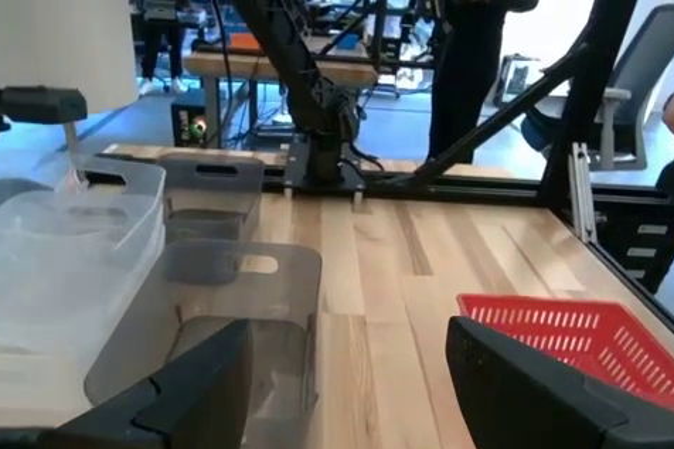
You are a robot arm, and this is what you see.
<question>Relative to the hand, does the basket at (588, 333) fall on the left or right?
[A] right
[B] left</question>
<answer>A</answer>
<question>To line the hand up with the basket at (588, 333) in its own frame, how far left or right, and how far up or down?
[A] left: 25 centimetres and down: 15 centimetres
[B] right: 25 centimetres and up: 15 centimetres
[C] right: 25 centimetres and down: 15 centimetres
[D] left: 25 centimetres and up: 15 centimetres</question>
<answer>C</answer>
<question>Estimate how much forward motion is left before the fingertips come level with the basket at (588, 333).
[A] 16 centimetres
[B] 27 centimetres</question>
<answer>B</answer>
